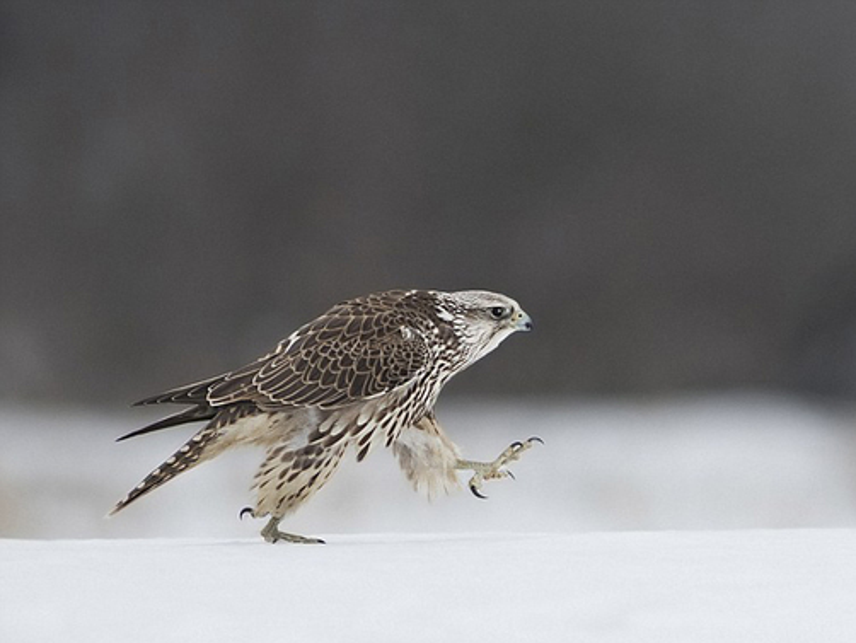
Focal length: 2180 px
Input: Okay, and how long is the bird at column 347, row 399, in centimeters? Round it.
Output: 52 cm
